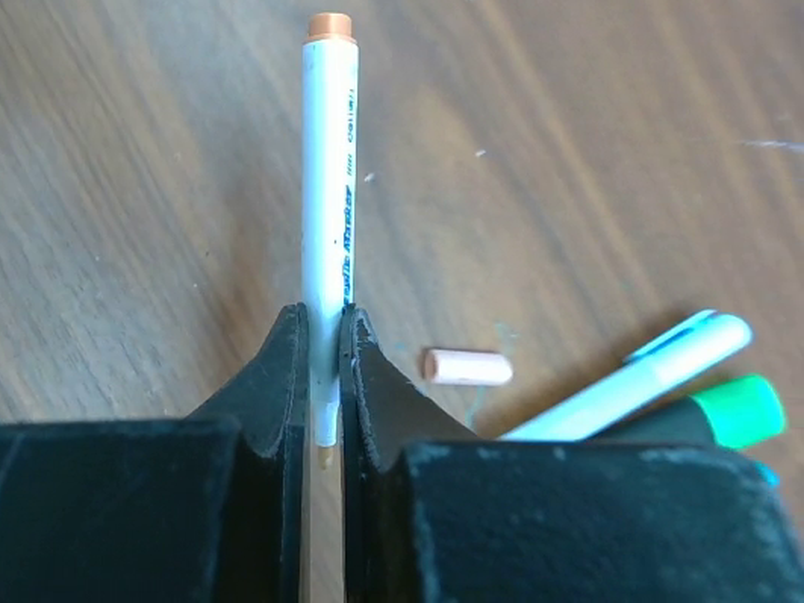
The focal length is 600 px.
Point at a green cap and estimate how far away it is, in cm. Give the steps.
Pixel: (741, 406)
Opposite edges: (728, 382), (753, 442)
Size in the image = sqrt((753 - 728)**2 + (442 - 382)**2) = 65 px
Actual size ~ 2.5 cm
Depth = focal length * actual size / size in the image = 600 * 2.5 / 65 = 23.1 cm
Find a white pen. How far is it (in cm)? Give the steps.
Pixel: (710, 337)
Opposite edges: (618, 370), (639, 407)
Size in the image = sqrt((639 - 618)**2 + (407 - 370)**2) = 43 px
Actual size ~ 1.6 cm
Depth = focal length * actual size / size in the image = 600 * 1.6 / 43 = 22.3 cm
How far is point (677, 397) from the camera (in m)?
0.250
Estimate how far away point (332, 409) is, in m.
0.141
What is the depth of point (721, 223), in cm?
25.8
